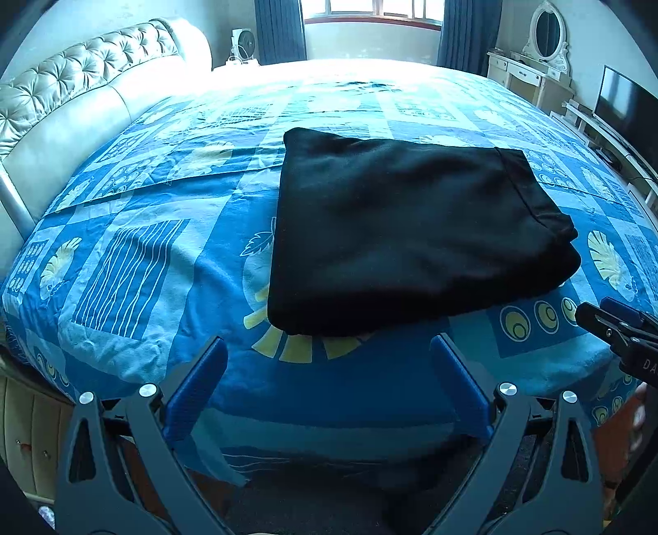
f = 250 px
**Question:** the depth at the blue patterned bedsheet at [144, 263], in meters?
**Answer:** 0.231 meters

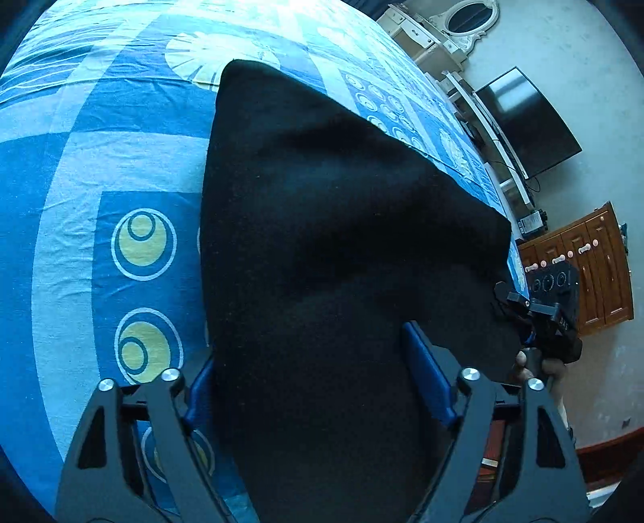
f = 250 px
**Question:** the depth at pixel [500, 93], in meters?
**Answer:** 1.180 meters

